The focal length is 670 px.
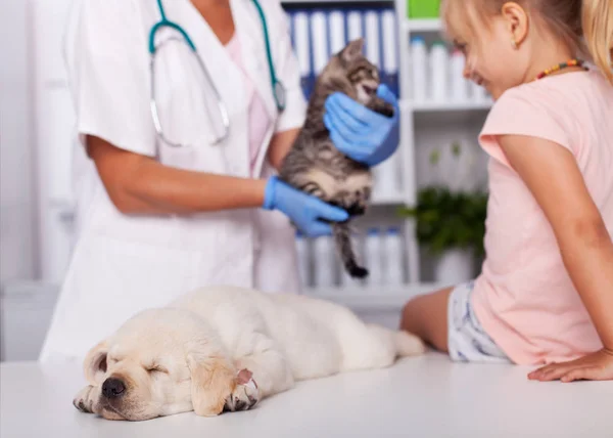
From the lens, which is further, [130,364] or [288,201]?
[288,201]

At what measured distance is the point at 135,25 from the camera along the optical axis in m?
1.21

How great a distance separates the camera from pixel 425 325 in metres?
1.29

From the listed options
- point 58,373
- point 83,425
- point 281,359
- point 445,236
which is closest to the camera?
point 83,425

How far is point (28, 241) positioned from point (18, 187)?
212 mm

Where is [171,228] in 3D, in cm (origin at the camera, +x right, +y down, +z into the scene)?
(-25, 2, 124)

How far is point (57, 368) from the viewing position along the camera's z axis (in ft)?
3.51

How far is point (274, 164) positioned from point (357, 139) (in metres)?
0.34

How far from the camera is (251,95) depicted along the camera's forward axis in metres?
1.34

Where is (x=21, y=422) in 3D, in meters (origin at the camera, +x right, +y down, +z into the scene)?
(-0.31, 0.22, 0.72)

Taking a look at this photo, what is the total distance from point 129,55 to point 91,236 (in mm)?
337

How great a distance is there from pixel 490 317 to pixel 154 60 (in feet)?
2.48

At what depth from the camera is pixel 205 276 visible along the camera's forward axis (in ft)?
4.07

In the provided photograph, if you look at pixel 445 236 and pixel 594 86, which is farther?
pixel 445 236

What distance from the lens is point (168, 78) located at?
124cm

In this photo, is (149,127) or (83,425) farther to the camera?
(149,127)

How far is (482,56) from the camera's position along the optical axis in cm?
115

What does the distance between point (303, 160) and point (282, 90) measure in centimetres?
28

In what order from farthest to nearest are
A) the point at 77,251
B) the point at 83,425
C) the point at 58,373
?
the point at 77,251 → the point at 58,373 → the point at 83,425

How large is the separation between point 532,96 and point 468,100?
1485 millimetres

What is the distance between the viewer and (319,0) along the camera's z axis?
2479 mm

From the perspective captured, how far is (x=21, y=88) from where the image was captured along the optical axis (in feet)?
8.23

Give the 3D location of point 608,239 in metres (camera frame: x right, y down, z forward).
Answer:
(0.41, 0.03, 0.90)
